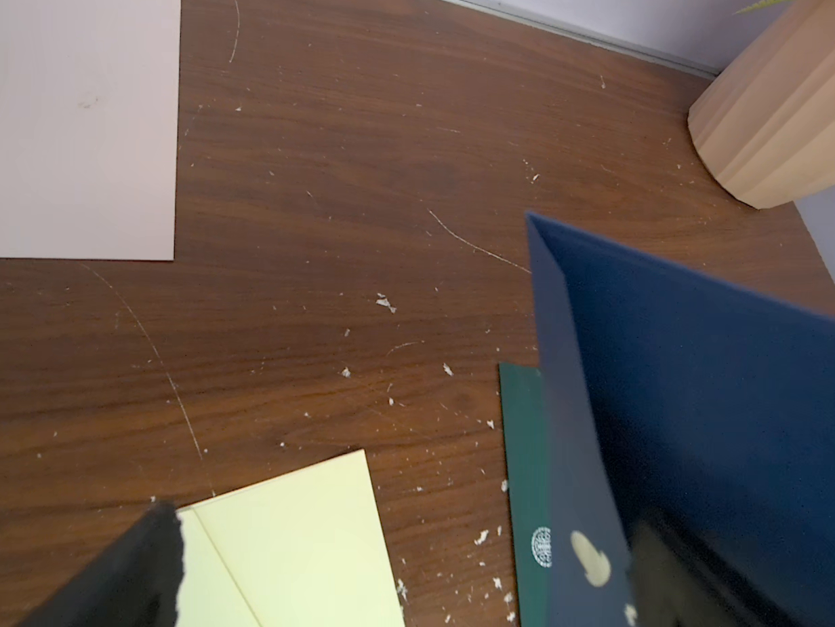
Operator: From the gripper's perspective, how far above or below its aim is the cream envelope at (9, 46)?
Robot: 6.9 cm up
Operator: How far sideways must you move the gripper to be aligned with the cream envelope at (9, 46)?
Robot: 24.0 cm to the left
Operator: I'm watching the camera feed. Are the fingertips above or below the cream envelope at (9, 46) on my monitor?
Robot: below
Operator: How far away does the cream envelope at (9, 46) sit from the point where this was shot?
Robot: 27.9 cm
